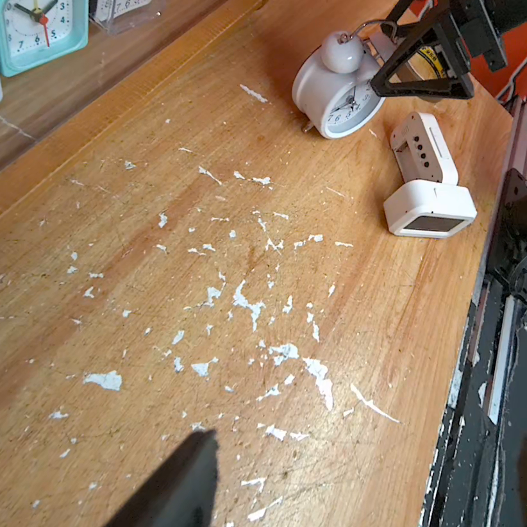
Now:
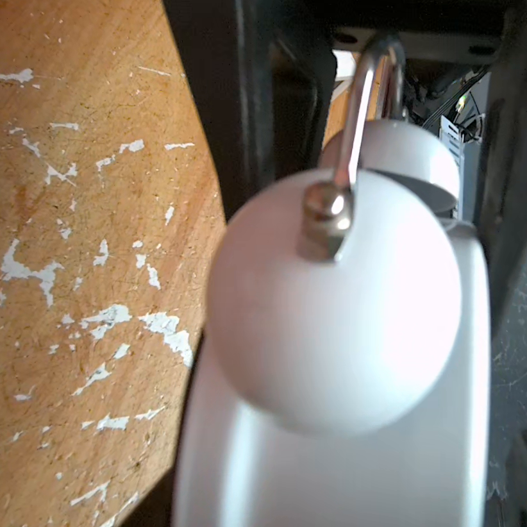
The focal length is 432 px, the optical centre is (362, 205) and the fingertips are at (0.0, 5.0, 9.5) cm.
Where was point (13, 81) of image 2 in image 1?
[259, 183]
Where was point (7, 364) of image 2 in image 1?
[224, 362]
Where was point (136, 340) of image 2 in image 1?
[298, 375]
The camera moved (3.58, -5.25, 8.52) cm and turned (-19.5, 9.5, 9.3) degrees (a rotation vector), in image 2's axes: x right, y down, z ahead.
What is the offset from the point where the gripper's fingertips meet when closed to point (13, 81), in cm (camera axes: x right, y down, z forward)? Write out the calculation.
In image 1: (259, 183)
Lens distortion: small
Corrected for the turn = (259, 183) rotated by (19.5, -9.5, -9.3) degrees = (152, 48)
Parallax in x = 152 - 13 = 139 px
Pixels from centre = 152 - 362 = -210 px
Depth = (focal length * move right - pixels from centre * move ahead) / parallax = (432 * 3.58 - (-210) * 8.52) / 139 = (1546.56 - (-1789.2)) / 139 = 3335.76 / 139 = 24.0 cm
Right of the camera: about -19.5 cm
Down from the camera: about -6.5 cm
From the fingertips = (right, down, depth) - fingertips = (-19.5, -6.5, 24.0) - (0.0, 5.0, 9.5) = (-19.5, -11.5, 14.5) cm
Between the fingers? no
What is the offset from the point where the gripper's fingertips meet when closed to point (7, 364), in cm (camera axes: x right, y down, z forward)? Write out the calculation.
In image 1: (224, 362)
Lens distortion: small
Corrected for the turn = (224, 362) rotated by (19.5, -9.5, -9.3) degrees = (169, 239)
Parallax in x = 169 - 7 = 162 px
Pixels from centre = 169 - 362 = -193 px
Depth = (focal length * move right - pixels from centre * move ahead) / parallax = (432 * 3.58 - (-193) * 8.52) / 162 = (1546.56 - (-1644.36)) / 162 = 3190.92 / 162 = 19.7 cm
Right of the camera: about -16.3 cm
Down from the camera: about 6.8 cm
From the fingertips = (right, down, depth) - fingertips = (-16.3, 6.8, 19.7) - (0.0, 5.0, 9.5) = (-16.3, 1.8, 10.2) cm
Between the fingers? no
